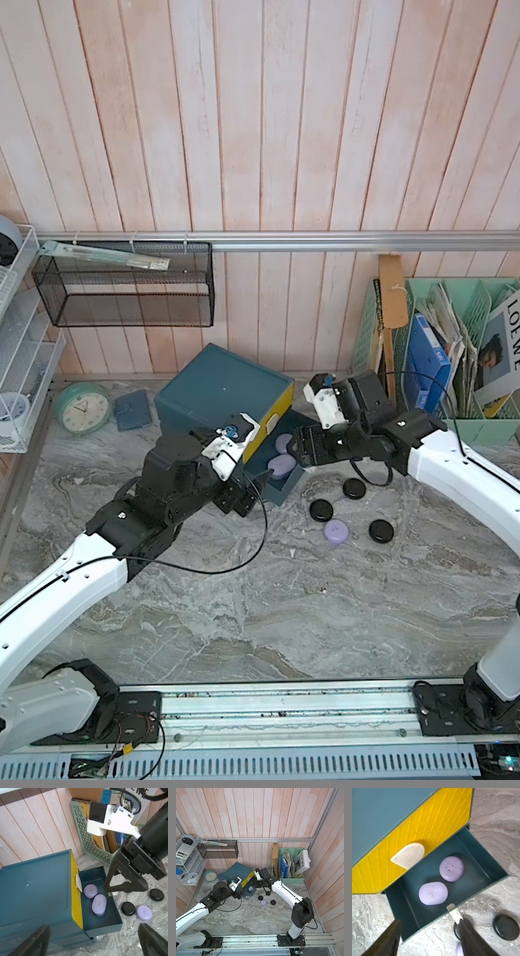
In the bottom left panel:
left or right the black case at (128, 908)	Right
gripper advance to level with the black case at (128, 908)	0.182 meters
